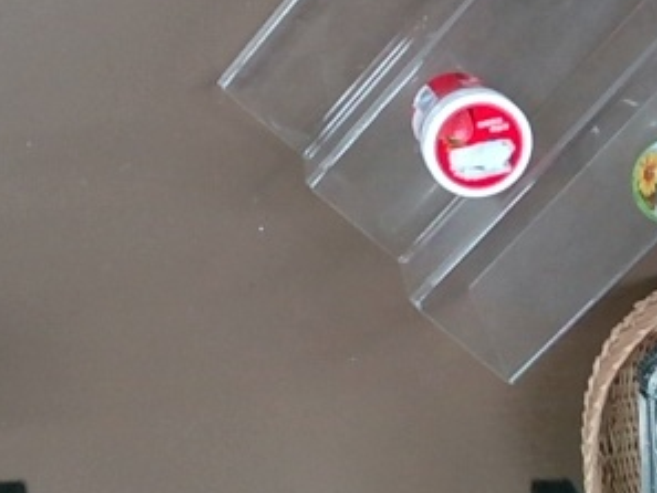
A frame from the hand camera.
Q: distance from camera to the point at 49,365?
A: 659 millimeters
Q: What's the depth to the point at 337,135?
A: 590 millimeters
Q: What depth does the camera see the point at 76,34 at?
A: 577 millimeters
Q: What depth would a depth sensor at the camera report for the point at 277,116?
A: 595 millimeters
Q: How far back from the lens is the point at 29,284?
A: 637 millimeters
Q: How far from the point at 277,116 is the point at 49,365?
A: 254 millimeters
